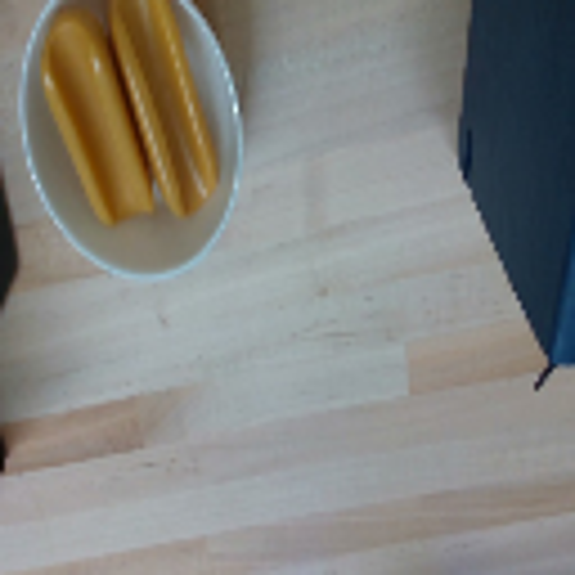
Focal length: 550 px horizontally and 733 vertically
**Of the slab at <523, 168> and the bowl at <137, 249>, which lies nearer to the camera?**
Pretty sure it's the slab.

